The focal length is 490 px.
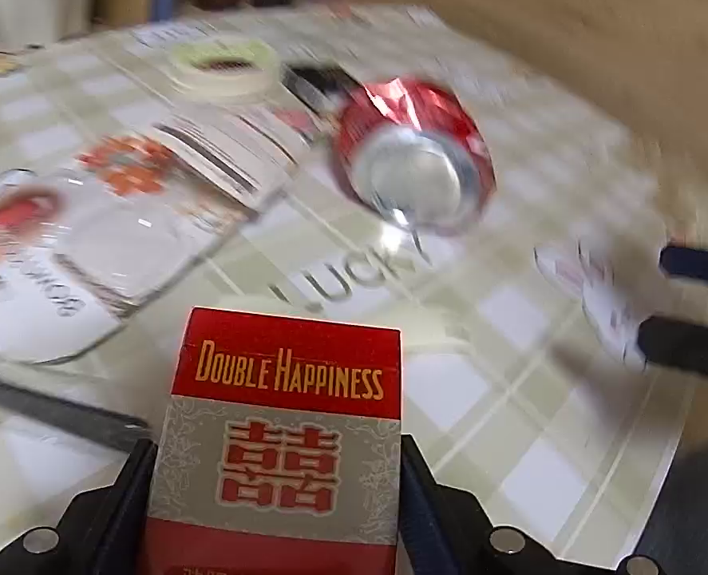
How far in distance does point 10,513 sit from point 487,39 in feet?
2.82

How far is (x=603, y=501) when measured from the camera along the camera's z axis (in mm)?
176

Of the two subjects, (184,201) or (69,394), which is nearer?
(69,394)

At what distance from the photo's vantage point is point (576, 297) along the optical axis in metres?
0.27

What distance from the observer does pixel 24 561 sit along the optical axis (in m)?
0.06

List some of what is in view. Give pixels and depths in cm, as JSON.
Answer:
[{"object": "red cigarette pack", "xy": [283, 491], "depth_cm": 9.7}, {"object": "crushed red can", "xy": [415, 160], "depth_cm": 23.1}, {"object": "black spoon", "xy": [12, 395], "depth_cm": 13.9}, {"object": "counter", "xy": [555, 395], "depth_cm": 21.0}]

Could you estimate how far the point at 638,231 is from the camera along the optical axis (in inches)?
14.18

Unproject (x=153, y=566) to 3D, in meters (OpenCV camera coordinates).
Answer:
(-0.038, 0.055, 0.080)

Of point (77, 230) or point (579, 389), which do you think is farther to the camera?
point (579, 389)

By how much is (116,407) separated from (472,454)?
0.13 meters

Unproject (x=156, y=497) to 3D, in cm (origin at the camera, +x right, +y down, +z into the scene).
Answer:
(-4.0, 4.4, 9.0)

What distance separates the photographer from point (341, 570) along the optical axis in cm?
8.7

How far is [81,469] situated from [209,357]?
68 mm

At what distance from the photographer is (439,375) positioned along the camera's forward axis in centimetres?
19.9

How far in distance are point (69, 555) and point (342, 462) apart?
0.06 m

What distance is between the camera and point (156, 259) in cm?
19.4

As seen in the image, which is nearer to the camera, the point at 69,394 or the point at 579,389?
the point at 69,394

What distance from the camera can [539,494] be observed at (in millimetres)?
171
